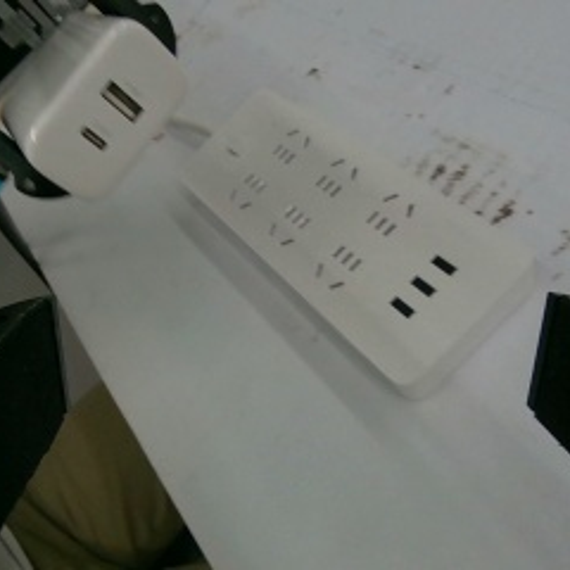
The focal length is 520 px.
<question>What's the charger's width? (Unit: centimetres) No need to be exact. Digits only.</question>
<answer>5</answer>
<question>What's the strip's width? (Unit: centimetres) No need to be exact. Digits only.</question>
<answer>8</answer>
<question>Which is farther out, the charger or the strip?</question>
<answer>strip</answer>
<question>distance between the strip at (357, 238) and the charger at (98, 100)? (Unit: centimetres) No need to be exact. Digits only.</question>
<answer>17</answer>
